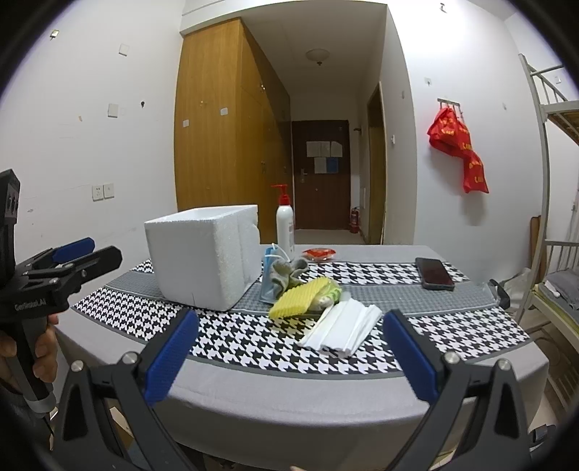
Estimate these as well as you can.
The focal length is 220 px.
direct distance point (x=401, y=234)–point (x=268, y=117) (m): 1.92
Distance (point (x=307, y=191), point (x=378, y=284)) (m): 3.76
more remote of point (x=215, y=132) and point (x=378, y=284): point (x=215, y=132)
